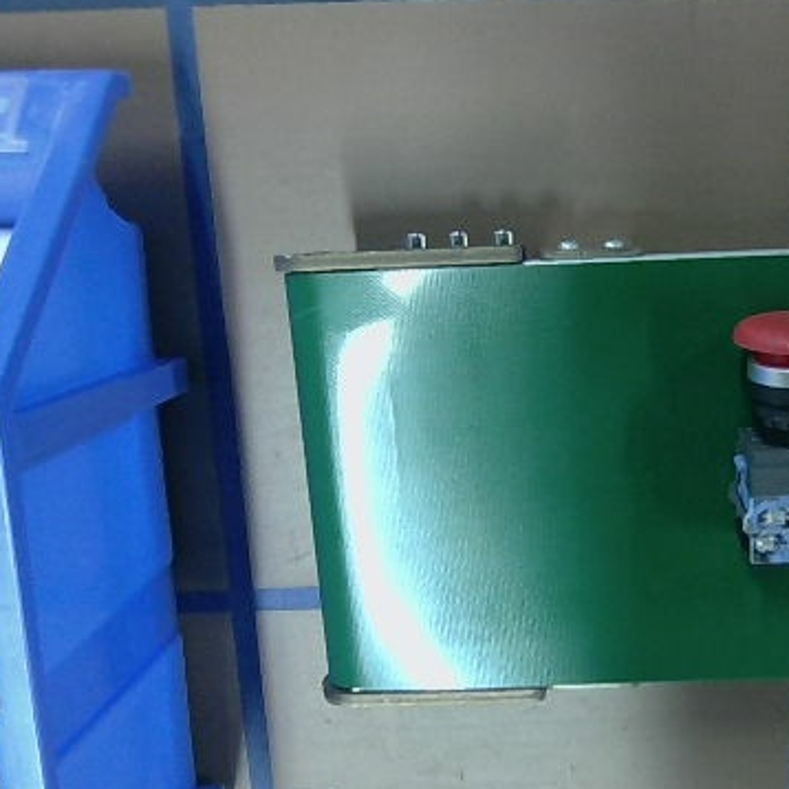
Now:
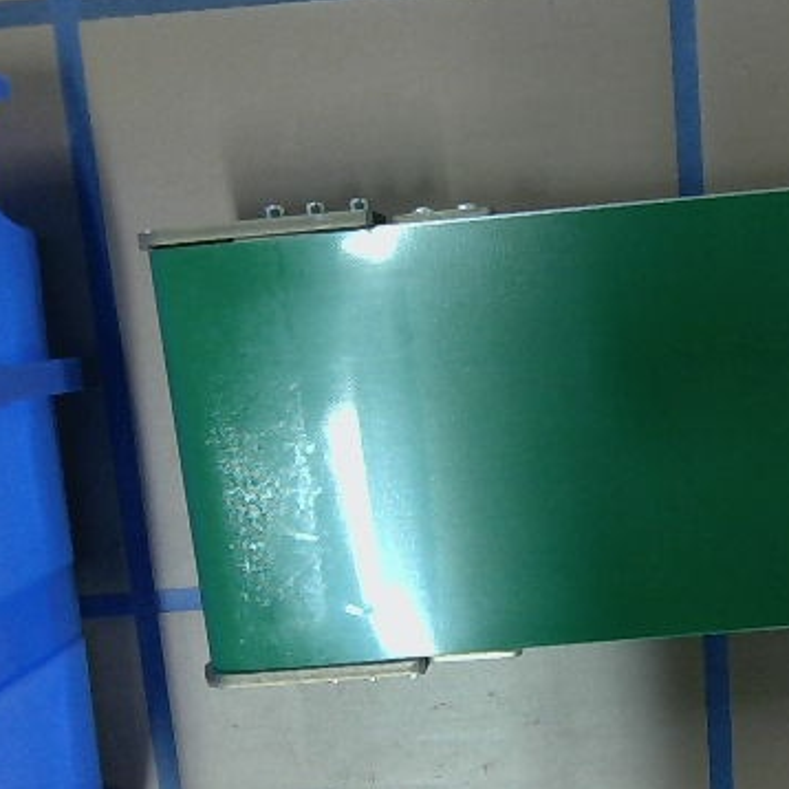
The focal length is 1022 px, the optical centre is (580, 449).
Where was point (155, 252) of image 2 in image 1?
[292, 277]
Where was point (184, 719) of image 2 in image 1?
[277, 714]
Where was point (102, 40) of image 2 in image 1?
[218, 29]
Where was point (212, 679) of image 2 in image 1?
[331, 696]
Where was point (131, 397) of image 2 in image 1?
[235, 398]
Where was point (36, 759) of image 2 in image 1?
[146, 760]
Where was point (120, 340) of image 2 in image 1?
[226, 340]
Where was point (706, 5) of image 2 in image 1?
out of view
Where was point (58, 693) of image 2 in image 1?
[162, 692]
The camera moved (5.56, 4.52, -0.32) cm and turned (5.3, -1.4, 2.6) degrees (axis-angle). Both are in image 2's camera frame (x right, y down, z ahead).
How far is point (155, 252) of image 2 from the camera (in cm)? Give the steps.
Same point in image 1: (292, 277)
Lens distortion: small
Corrected for the turn = (292, 277) rotated by (-5.3, 1.4, -2.6) degrees = (316, 386)
Parallax in x = 316 - 155 = 161 px
Pixels from centre = 316 - 580 = -264 px
Depth = (focal length * move right - pixels from centre * move ahead) / parallax = (1022 * 5.56 - (-264) * (-0.32)) / 161 = (5682.32 - 84.48) / 161 = 5597.84 / 161 = 34.8 cm
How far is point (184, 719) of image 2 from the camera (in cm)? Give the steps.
Same point in image 1: (277, 714)
Lens distortion: small
Corrected for the turn = (277, 714) rotated by (-5.3, 1.4, -2.6) degrees = (310, 829)
Parallax in x = 310 - 184 = 126 px
Pixels from centre = 310 - 580 = -270 px
Depth = (focal length * move right - pixels from centre * move ahead) / parallax = (1022 * 5.56 - (-270) * (-0.32)) / 126 = (5682.32 - 86.4) / 126 = 5595.92 / 126 = 44.4 cm
